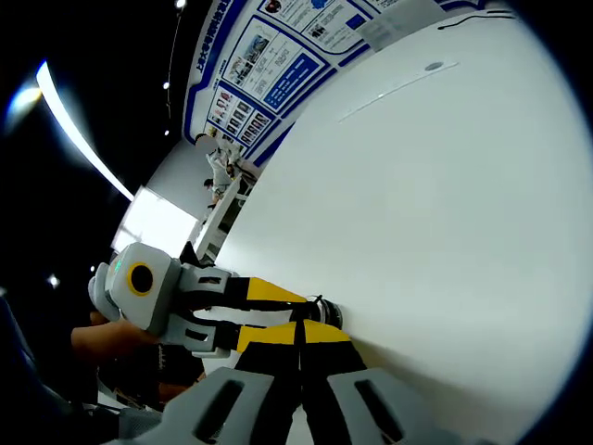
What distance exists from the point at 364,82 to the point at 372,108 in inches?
8.98

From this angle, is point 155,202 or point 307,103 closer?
point 307,103

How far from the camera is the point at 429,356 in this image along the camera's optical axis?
0.070m

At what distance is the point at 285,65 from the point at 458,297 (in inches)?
96.97

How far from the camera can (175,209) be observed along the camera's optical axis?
358.5cm

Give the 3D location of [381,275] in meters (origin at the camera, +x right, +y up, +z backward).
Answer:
(0.056, -0.032, -0.126)

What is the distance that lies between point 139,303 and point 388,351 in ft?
0.594

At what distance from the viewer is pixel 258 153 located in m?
3.377

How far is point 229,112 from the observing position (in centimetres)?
257.6

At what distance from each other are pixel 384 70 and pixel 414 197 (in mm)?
448

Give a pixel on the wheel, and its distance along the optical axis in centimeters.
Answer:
[327,314], 12.5 centimeters

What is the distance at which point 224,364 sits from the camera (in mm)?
225

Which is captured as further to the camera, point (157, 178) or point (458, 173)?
point (157, 178)

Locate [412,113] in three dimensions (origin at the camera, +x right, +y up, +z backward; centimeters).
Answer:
(13.9, 14.4, -18.1)

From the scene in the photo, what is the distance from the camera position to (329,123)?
1.384 ft

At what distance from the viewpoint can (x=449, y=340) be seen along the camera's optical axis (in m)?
0.066

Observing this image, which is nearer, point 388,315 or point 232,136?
point 388,315

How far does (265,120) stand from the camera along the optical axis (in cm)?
256.3
